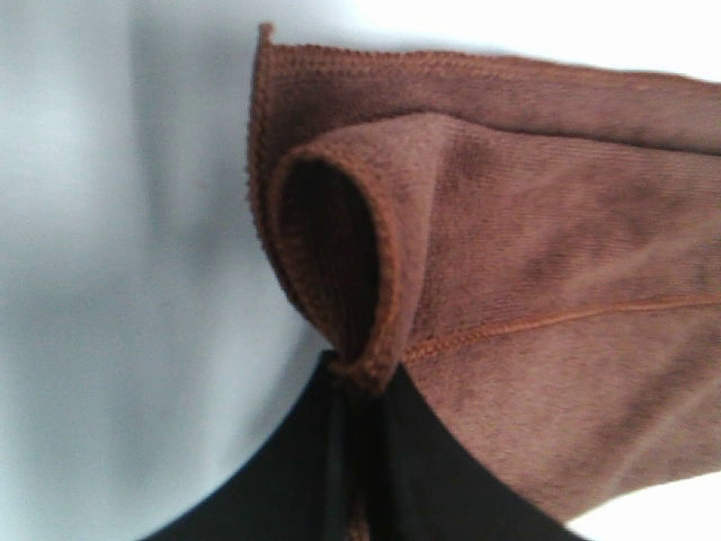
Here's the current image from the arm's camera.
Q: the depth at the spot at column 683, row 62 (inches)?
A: I'd say 7.4 in.
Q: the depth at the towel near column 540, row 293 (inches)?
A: I'd say 7.3 in.
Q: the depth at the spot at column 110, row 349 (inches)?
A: I'd say 5.7 in.
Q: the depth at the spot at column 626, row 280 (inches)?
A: I'd say 7.8 in.
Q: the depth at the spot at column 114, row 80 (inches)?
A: I'd say 5.1 in.
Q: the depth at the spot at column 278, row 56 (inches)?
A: I'd say 5.3 in.
